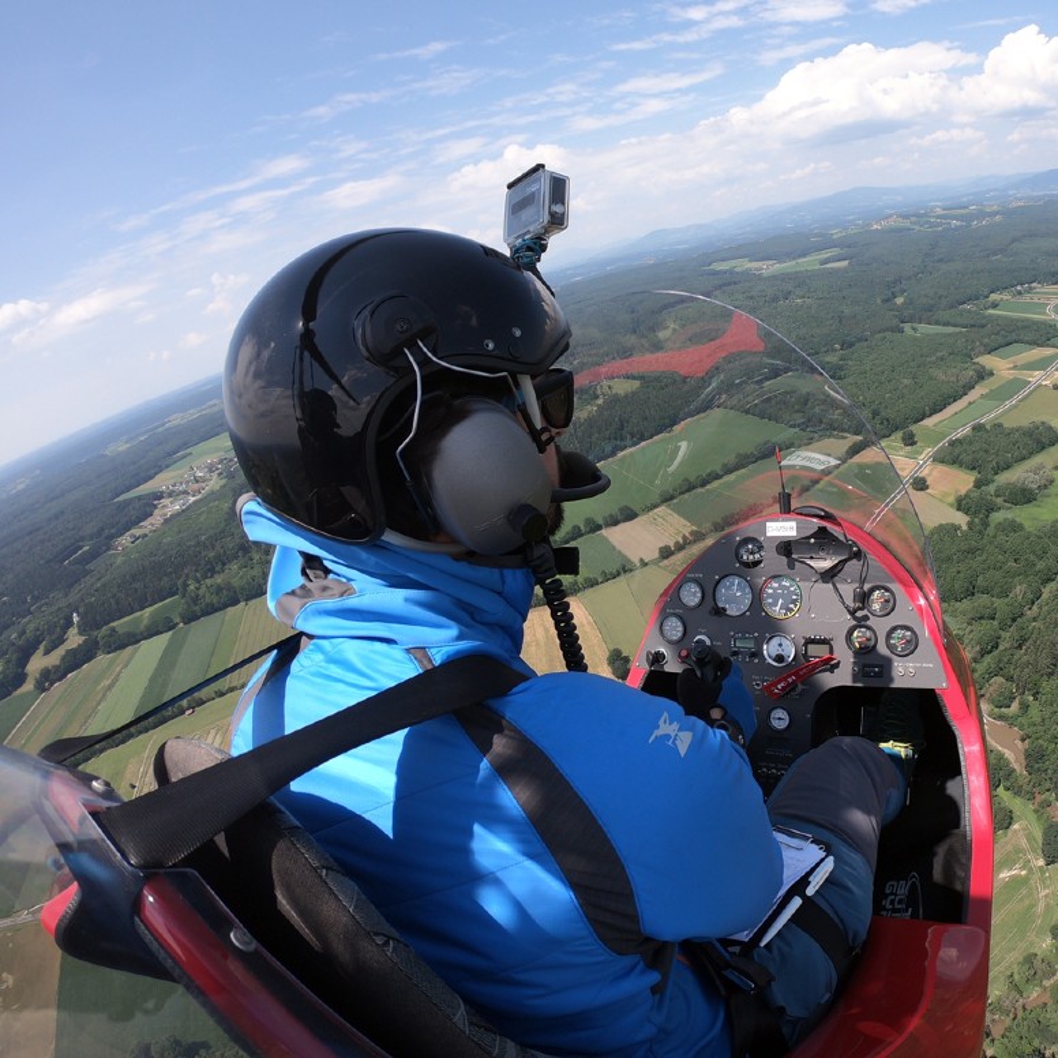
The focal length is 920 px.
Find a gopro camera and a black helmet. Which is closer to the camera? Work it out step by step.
Gopro camera: pixel (536, 206), depth ≈ 85.8 cm
Black helmet: pixel (363, 360), depth ≈ 65.5 cm
Comparison: 65.5 < 85.8
Closer to the camera: black helmet
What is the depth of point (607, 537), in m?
1.21
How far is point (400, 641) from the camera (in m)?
0.62
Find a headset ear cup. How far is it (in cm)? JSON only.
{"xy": [486, 479], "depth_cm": 64.9}
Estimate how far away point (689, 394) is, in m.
1.24
